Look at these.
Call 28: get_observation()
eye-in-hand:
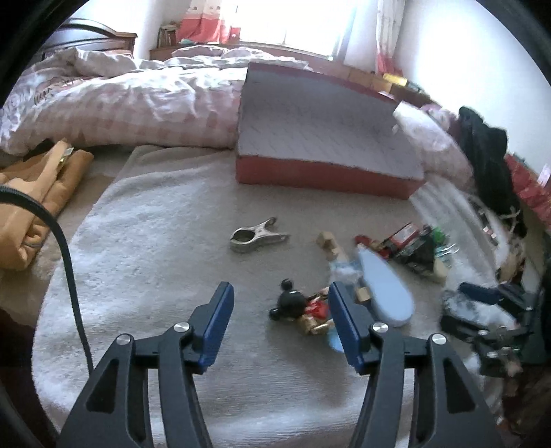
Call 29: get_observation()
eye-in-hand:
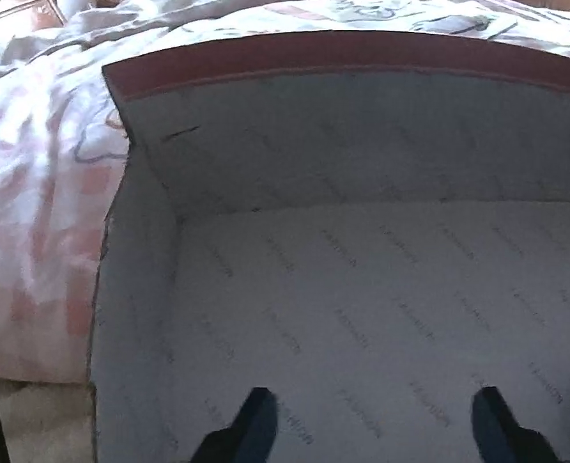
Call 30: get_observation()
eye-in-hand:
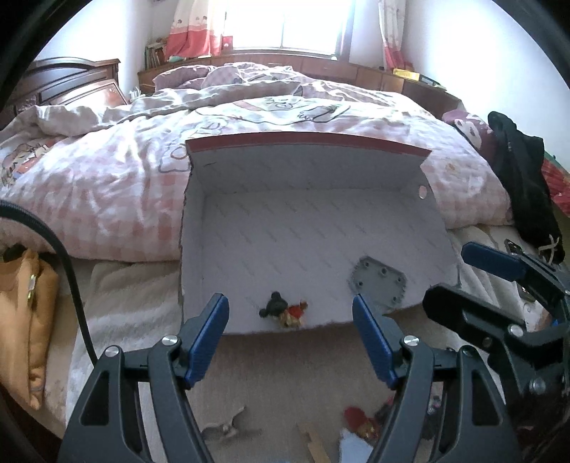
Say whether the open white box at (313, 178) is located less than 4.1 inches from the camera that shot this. No.
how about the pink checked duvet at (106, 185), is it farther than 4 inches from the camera Yes.
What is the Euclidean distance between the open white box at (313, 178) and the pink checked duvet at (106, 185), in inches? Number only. 11.1
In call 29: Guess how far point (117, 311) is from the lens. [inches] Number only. 4.7
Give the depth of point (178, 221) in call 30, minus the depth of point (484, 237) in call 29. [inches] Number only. 2.5
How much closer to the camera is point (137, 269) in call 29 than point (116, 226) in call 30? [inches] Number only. 2.6
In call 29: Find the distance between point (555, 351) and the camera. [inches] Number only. 5.2
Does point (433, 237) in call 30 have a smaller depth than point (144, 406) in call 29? No.
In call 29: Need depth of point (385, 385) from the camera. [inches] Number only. 5.3
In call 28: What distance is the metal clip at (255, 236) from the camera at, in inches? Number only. 6.9
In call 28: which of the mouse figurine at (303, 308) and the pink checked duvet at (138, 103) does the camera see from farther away pink checked duvet
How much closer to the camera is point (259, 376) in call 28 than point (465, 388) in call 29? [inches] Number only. 0.9
